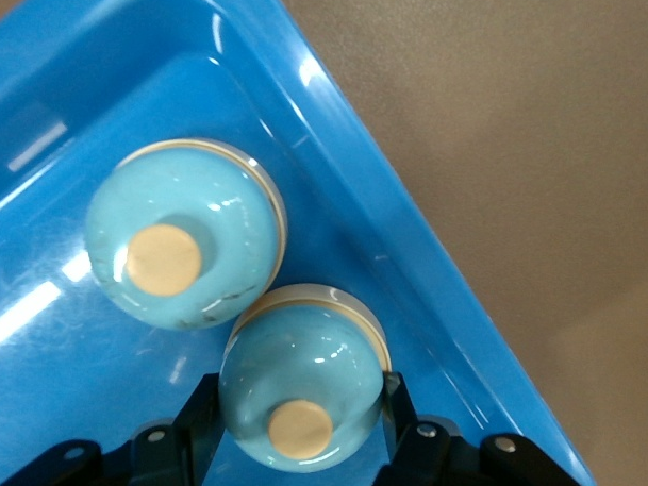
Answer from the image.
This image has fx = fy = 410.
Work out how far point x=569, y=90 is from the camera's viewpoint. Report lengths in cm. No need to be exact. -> 14 cm
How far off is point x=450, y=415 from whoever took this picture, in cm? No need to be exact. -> 17 cm
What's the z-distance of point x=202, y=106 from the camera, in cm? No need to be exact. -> 14 cm
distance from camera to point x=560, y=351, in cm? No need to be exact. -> 17 cm
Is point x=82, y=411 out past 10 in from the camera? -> nope
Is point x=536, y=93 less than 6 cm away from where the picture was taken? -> nope
